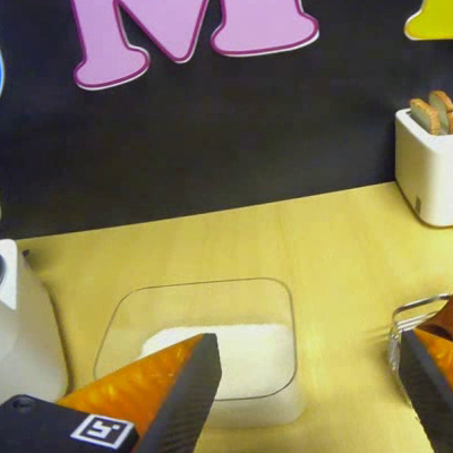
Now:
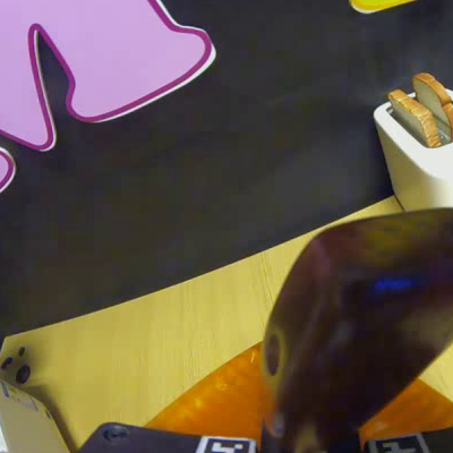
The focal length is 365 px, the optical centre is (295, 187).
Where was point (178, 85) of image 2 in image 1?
[287, 49]
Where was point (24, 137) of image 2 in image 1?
[169, 48]
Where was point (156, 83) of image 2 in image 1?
[274, 43]
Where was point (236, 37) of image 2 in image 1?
[330, 32]
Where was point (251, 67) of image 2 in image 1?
[330, 54]
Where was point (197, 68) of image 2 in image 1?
[303, 42]
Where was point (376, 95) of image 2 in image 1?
[401, 101]
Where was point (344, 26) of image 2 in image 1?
[396, 45]
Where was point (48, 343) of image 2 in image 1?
[58, 248]
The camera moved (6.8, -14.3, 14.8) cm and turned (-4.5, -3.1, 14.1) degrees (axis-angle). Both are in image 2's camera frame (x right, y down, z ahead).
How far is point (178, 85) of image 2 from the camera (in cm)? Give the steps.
Same point in image 1: (287, 49)
Lens distortion: too large to triangulate
Depth by eye ≈ 33.1 cm
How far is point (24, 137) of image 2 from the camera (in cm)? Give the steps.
Same point in image 1: (169, 48)
Lens distortion: too large to triangulate
Depth by eye ≈ 29.1 cm
